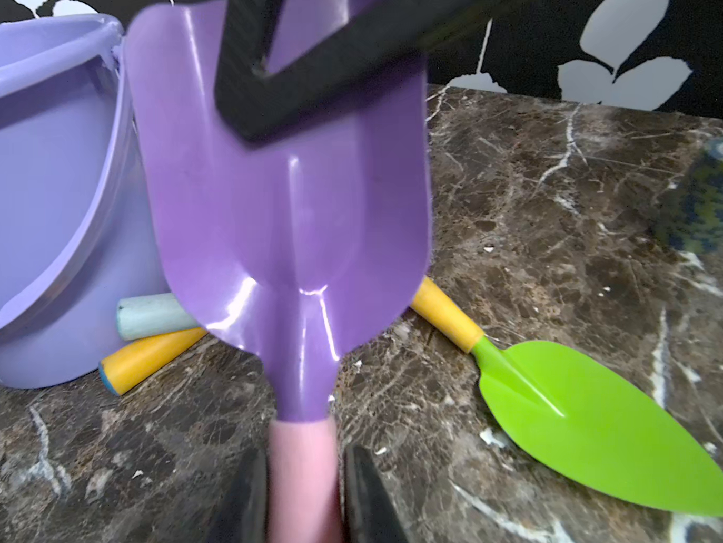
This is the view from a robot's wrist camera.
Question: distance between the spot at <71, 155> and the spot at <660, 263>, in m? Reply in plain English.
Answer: 0.389 m

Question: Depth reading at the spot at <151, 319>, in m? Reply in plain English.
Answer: Depth: 0.204 m.

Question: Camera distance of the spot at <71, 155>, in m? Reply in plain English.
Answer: That's 0.156 m.

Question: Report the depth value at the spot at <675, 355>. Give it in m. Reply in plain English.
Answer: Looks like 0.246 m.

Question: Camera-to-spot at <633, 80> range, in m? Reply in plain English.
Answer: The spot at <633, 80> sits about 0.539 m away.

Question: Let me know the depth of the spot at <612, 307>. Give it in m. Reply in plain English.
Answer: I'd estimate 0.270 m.

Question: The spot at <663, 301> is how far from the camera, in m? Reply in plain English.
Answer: It's 0.273 m away.

